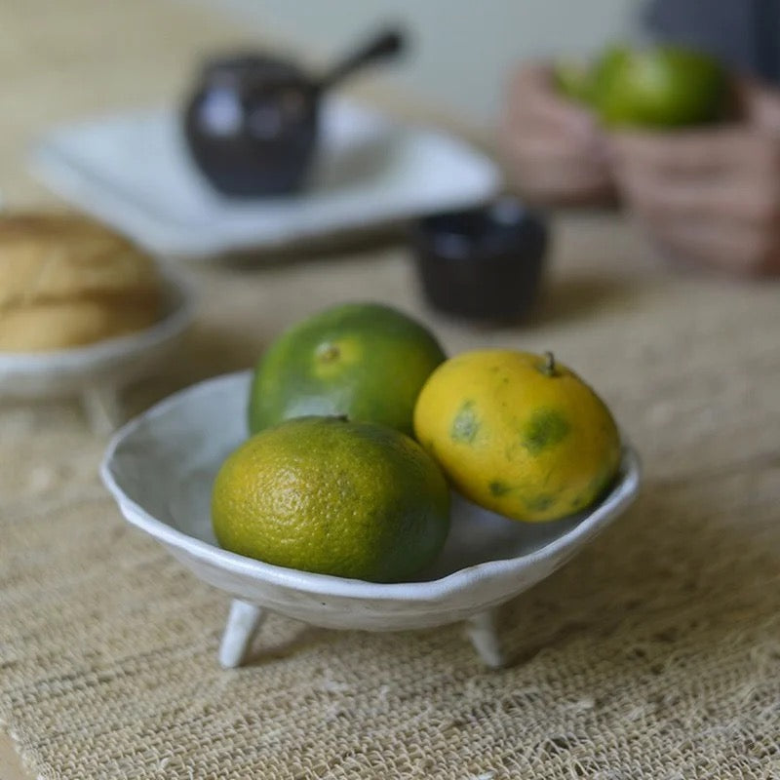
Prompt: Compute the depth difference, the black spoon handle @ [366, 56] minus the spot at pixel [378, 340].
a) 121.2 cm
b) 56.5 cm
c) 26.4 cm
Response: c) 26.4 cm

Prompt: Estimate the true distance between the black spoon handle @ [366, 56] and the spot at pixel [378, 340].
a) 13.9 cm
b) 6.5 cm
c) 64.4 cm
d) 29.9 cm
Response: d) 29.9 cm

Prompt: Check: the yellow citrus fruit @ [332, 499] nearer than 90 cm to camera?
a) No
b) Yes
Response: b) Yes

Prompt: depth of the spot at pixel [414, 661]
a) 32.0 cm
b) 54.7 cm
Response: b) 54.7 cm

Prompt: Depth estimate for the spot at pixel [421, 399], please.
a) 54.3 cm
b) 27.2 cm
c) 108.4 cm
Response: a) 54.3 cm

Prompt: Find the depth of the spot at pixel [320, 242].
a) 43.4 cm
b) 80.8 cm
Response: b) 80.8 cm

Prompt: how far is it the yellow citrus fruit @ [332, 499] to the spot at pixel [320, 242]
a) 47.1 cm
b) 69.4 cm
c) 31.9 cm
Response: c) 31.9 cm

